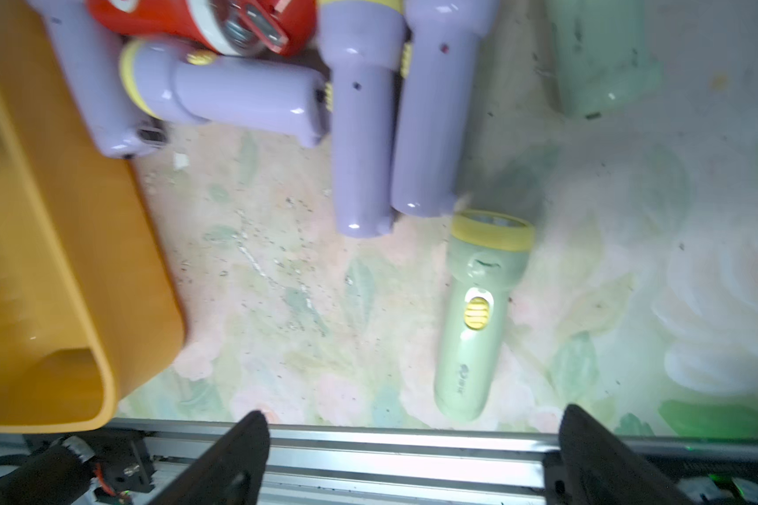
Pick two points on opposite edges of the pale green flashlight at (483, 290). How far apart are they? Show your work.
True size ≈ 12.0 cm
Endpoints: (464, 421), (495, 213)
Apparent size = √((495 - 464)² + (421 - 213)²) = 210 px
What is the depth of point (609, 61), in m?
0.131
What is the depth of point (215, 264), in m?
0.253
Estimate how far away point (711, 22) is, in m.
0.145
